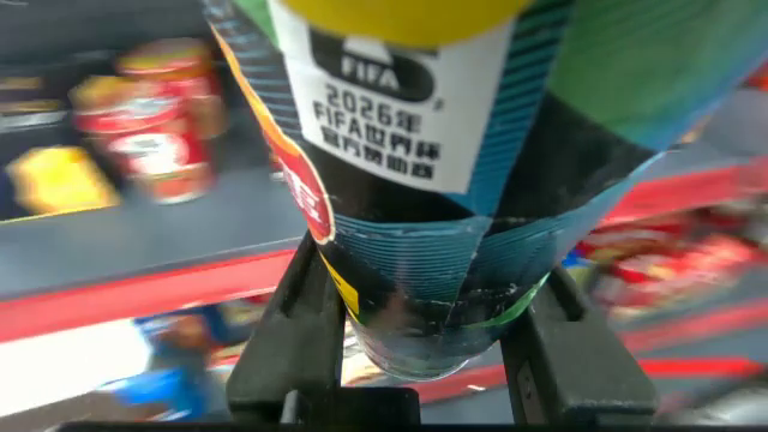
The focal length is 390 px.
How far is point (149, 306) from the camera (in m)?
0.345
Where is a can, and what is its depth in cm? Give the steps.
Position in the image: (129, 112)
Endpoints: (117, 162), (179, 99)
Size in pixels = √((179 − 117)² + (162 − 99)²) = 88 px
True size ≈ 8.1 cm
Distance = focal length × true size ÷ size in pixels = 390 × 8.1 ÷ 88 = 35.9 cm
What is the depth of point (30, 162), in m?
0.358
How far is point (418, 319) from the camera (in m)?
0.071
